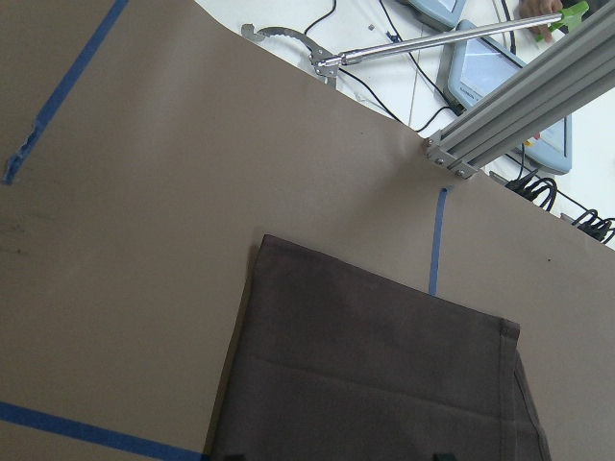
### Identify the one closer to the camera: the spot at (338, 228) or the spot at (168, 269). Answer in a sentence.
The closer one is the spot at (168, 269).

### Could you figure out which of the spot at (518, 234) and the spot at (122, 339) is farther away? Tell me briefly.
Probably the spot at (518, 234).

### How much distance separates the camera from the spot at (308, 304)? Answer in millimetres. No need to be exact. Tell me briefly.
408 millimeters.

